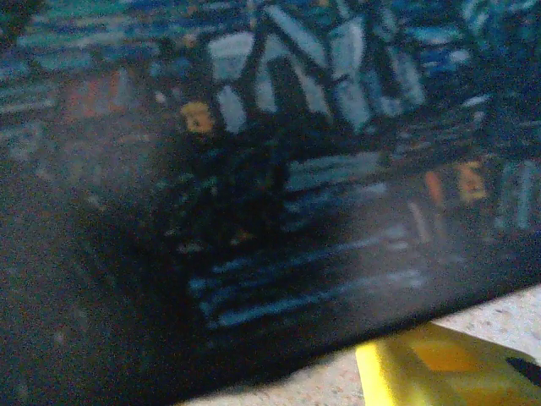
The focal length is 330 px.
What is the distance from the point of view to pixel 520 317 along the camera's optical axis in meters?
0.133

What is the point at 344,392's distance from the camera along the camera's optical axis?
0.119 meters

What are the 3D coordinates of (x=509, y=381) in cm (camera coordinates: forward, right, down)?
(5.7, 4.2, 3.1)

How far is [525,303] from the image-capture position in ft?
0.441

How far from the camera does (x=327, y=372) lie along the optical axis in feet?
0.390

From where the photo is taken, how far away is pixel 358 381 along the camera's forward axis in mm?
120

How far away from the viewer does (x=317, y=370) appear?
0.119 metres

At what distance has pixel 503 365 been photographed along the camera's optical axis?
0.200 feet

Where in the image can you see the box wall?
(296,255)

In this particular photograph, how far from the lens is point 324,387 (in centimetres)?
11.8
